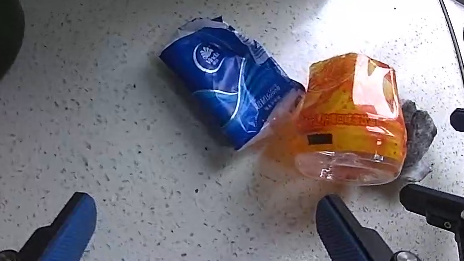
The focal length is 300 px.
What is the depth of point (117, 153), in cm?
18.9
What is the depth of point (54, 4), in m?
0.215
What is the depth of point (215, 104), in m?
0.184
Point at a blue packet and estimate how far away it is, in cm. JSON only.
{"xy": [225, 68], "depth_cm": 19.2}
